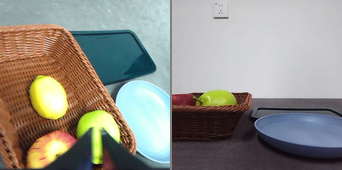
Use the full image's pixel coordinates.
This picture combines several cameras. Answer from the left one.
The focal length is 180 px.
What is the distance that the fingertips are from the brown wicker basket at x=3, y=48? 277 millimeters
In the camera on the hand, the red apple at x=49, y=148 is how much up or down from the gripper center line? Down: 69 millimeters
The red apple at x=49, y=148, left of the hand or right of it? Left
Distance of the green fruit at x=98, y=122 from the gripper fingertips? 149 millimeters
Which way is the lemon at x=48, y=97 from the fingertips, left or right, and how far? Left: 75 millimeters
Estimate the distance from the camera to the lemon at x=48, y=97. 280 millimeters
